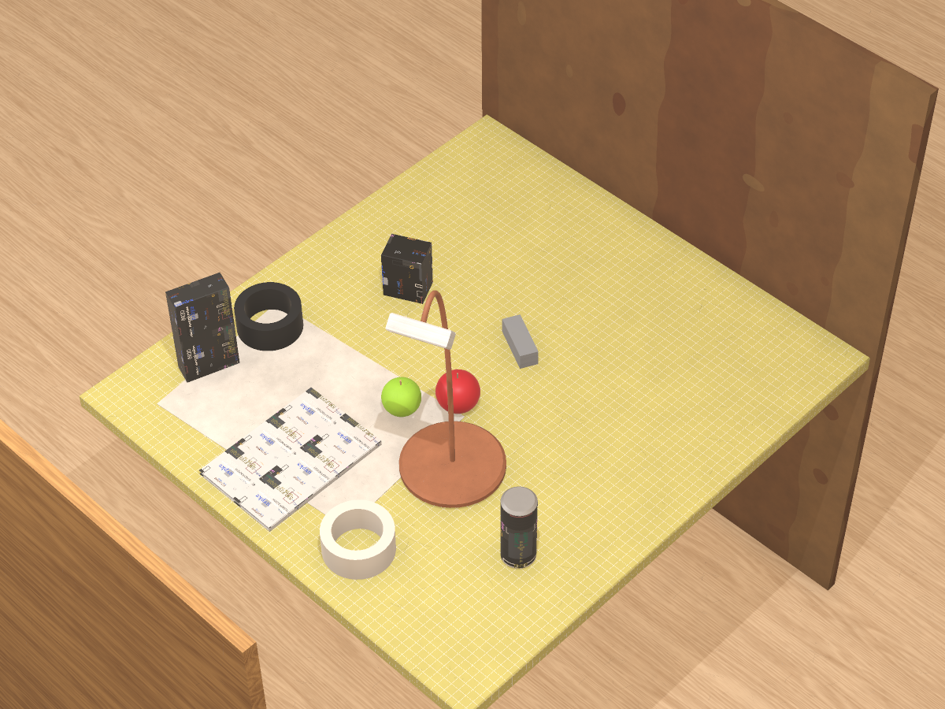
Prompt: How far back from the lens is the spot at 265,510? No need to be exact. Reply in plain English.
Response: The spot at 265,510 lies at roughly 10 ft from the camera.

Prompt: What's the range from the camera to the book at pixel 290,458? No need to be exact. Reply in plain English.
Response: By my estimate, the book at pixel 290,458 is 10 ft from the camera.

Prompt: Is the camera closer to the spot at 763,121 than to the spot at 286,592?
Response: Yes.

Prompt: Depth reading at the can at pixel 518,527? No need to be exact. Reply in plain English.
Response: In camera coordinates, the can at pixel 518,527 has a depth of 10 ft.

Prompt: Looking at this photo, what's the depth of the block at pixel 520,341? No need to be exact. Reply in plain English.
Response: The scene depth at the block at pixel 520,341 is 11 ft.

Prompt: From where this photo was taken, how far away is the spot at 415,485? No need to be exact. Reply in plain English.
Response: The spot at 415,485 lies at roughly 10 ft from the camera.

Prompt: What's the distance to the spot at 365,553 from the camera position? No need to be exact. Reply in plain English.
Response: The spot at 365,553 sits 10 ft from the camera.

